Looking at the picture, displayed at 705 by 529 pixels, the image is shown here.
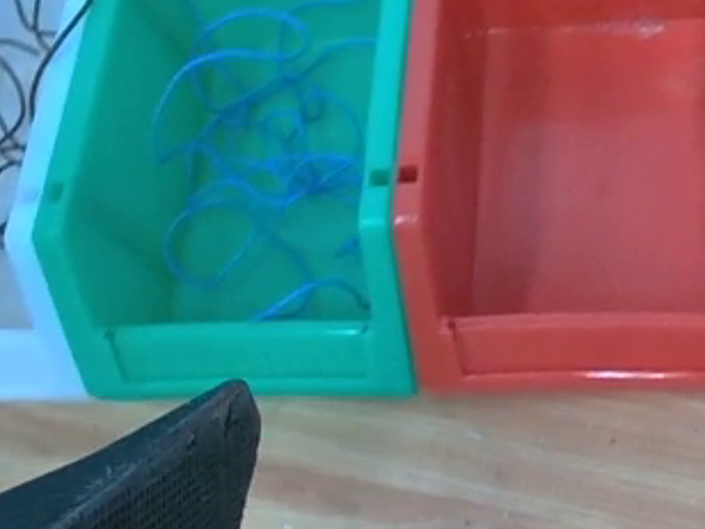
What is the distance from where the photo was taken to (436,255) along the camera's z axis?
322 mm

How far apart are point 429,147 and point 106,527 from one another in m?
0.23

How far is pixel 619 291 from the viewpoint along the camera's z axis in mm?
358

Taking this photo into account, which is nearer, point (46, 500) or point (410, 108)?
point (46, 500)

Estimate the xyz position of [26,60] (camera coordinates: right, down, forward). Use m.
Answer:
(-0.131, -0.084, 0.442)

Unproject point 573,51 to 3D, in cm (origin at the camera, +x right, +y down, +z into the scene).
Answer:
(9.3, -9.0, 40.6)

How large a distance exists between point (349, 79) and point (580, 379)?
180mm

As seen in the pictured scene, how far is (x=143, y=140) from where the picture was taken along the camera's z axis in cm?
39.5

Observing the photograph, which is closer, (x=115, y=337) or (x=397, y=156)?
(x=397, y=156)

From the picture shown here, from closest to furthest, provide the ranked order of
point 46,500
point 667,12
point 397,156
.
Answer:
1. point 46,500
2. point 397,156
3. point 667,12

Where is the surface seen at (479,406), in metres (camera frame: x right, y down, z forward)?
(0.048, 0.052, 0.360)

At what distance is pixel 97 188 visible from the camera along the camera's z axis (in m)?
0.37

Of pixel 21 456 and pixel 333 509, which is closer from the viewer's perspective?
pixel 333 509

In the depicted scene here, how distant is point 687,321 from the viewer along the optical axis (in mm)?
303

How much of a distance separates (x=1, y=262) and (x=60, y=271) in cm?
10.6

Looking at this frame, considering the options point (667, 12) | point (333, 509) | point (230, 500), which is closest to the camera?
point (230, 500)

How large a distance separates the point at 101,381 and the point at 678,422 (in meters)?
0.20

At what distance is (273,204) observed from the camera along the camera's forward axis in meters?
0.42

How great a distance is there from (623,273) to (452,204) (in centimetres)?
7.2

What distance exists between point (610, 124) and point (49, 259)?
0.696 ft

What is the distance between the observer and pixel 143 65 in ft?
1.29

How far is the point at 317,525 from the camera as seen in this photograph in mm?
362

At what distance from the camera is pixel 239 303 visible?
40.5cm
